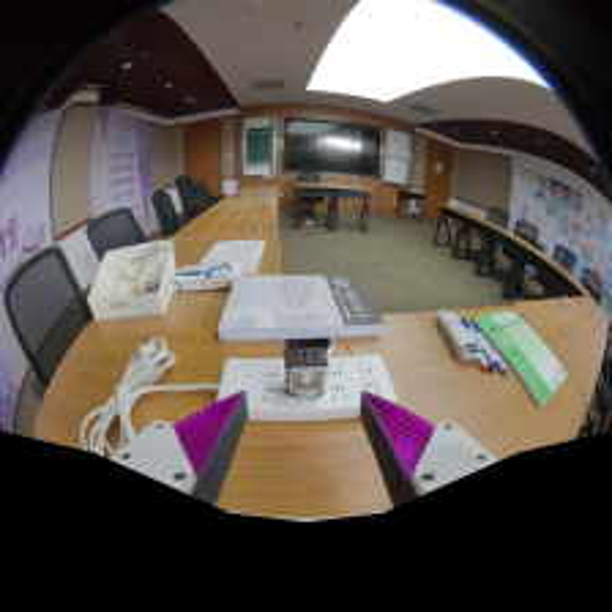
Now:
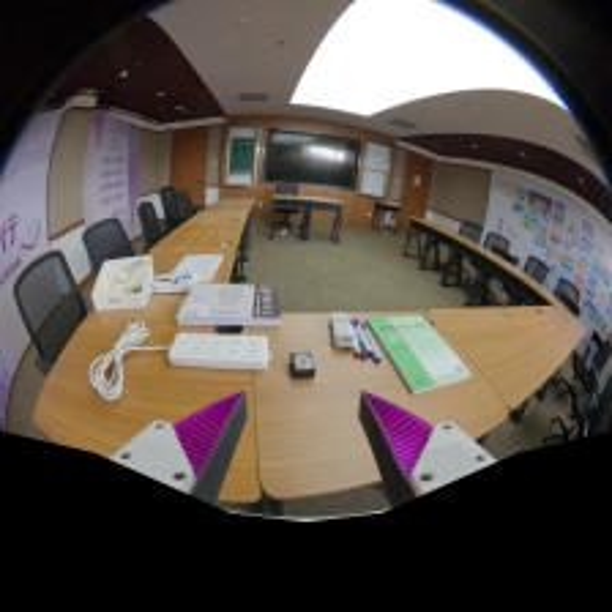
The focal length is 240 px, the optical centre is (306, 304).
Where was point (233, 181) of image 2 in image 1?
[251, 172]
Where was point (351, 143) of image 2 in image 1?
[370, 130]
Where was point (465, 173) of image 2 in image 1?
[486, 160]
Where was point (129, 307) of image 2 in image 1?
[142, 313]
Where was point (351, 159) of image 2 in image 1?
[371, 147]
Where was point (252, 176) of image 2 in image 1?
[271, 166]
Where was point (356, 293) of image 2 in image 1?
[396, 284]
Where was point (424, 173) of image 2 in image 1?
[445, 160]
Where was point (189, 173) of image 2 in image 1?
[205, 166]
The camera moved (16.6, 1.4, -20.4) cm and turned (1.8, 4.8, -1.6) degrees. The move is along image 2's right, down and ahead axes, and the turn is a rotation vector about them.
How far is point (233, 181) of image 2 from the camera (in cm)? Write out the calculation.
In image 1: (251, 172)
Lens distortion: too large to triangulate
Depth ≈ 485.6 cm
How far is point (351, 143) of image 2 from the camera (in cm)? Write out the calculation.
In image 1: (370, 130)
Lens distortion: too large to triangulate
Depth ≈ 476.5 cm
